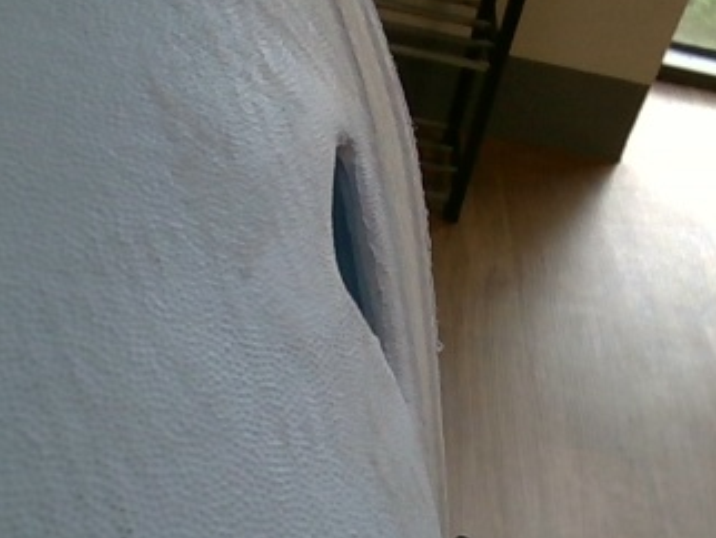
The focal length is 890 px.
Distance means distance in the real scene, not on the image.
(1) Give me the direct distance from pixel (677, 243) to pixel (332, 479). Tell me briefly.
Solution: 1141 millimetres or so.
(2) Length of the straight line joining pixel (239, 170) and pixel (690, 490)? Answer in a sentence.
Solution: That's roughly 811 millimetres.
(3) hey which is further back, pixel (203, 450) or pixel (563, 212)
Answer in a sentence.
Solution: Pixel (563, 212) is deeper.
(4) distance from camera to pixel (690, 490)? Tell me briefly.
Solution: Roughly 792 millimetres from the viewpoint.
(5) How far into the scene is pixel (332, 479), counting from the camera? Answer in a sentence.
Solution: It's roughly 67 millimetres from the lens.
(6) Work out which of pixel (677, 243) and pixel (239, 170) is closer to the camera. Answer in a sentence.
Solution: That's pixel (239, 170).
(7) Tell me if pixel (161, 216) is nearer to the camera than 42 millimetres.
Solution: No.
